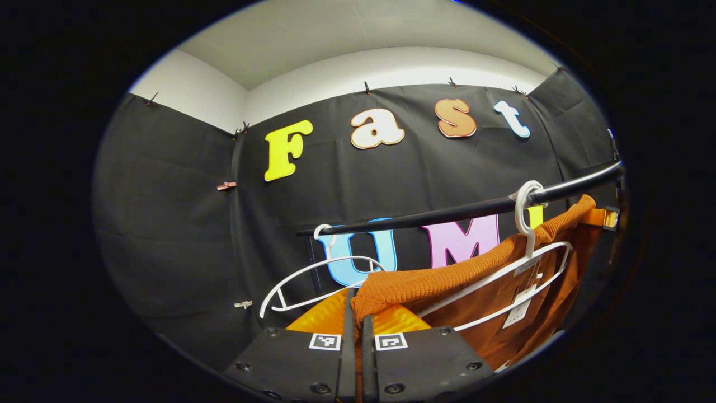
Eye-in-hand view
depth at the black rail at (447, 214) ... 18.6 cm
depth to pixel (289, 312) ... 68.4 cm
pixel (304, 200) depth ... 73.3 cm
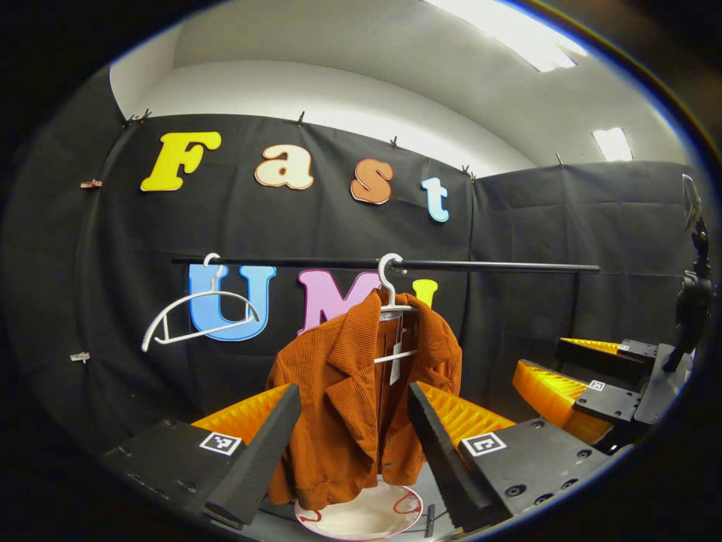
depth at pixel (161, 305) ... 60.2 cm
depth to pixel (398, 141) ... 121.3 cm
pixel (195, 270) depth ... 66.2 cm
